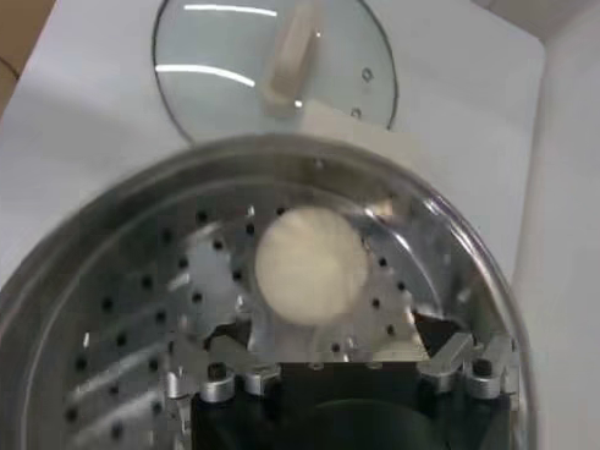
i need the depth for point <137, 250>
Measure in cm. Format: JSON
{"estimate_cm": 25.6}
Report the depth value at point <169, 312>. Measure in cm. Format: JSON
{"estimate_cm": 25.6}
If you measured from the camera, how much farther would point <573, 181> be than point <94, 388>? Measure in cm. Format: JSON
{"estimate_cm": 24.2}
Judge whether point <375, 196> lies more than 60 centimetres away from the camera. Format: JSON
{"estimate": false}
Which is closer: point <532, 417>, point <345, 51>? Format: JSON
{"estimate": "point <532, 417>"}
